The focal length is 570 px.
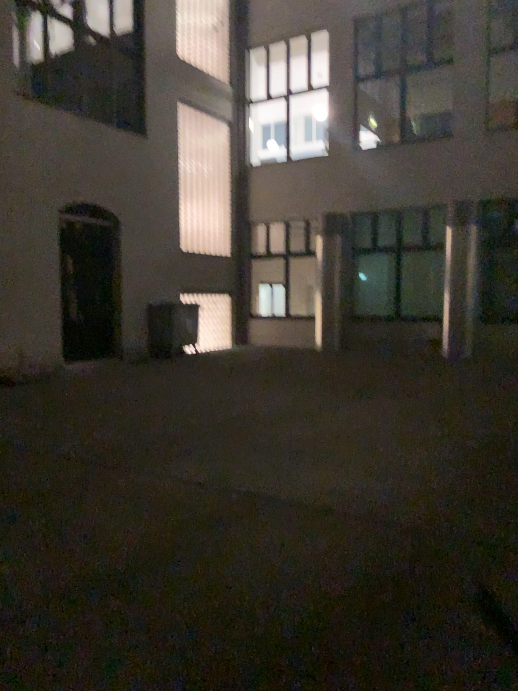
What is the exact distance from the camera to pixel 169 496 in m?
3.82

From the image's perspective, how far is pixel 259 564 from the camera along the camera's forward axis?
296 centimetres

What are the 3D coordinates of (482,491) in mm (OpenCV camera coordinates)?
(1475, 1005, 3764)

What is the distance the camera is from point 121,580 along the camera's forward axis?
9.34 ft

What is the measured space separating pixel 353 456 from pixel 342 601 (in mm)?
1717

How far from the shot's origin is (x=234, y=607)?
2.57 metres

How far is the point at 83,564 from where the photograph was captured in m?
2.98

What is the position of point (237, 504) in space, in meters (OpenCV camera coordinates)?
(-0.13, 1.07, 3.69)

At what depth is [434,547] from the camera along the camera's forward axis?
3076 mm

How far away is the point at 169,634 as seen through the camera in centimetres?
240

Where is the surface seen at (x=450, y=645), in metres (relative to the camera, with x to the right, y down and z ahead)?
(0.78, 1.24, 2.31)

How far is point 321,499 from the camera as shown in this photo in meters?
3.70

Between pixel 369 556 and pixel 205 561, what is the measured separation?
865 mm

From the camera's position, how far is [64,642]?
7.71 ft
